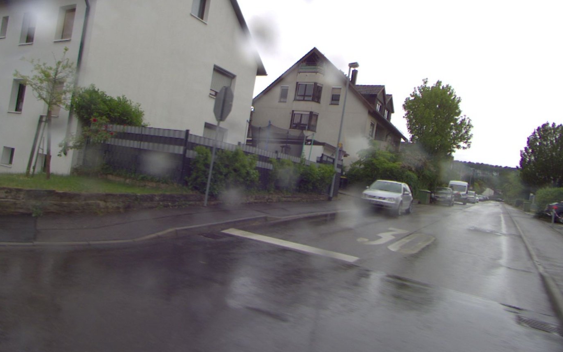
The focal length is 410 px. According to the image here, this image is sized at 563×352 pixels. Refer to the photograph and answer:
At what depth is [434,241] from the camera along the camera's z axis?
1148 centimetres

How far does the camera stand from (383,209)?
57.7ft

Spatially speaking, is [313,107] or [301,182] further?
[313,107]

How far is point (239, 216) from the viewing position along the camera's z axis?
10.1 meters

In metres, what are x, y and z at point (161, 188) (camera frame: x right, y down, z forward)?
(-3.21, 0.32, 10.60)

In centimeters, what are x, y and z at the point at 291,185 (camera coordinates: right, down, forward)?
(36, 35, 1617)

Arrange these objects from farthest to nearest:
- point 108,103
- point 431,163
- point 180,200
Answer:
point 431,163, point 108,103, point 180,200

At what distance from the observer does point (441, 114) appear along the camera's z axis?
40747mm

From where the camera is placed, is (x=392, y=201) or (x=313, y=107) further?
(x=313, y=107)

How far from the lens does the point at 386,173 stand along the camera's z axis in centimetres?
3412

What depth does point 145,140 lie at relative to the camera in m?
11.2

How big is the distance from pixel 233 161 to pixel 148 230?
4.70m

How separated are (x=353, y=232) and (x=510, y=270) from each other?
3.60 m

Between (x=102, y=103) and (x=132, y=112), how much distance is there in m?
1.06

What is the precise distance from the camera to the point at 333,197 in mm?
18873

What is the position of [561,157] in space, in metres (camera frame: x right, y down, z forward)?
(34.69, -2.26, 53.32)

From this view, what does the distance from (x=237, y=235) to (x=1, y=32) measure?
51.0 feet

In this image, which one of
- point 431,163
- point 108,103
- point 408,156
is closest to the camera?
point 108,103

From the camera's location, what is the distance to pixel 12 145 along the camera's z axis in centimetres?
1530

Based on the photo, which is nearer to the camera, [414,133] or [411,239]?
[411,239]

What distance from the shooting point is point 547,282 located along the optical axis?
7.98 metres

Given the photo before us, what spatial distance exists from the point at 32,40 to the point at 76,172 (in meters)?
7.85

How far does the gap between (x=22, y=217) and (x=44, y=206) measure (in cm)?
40
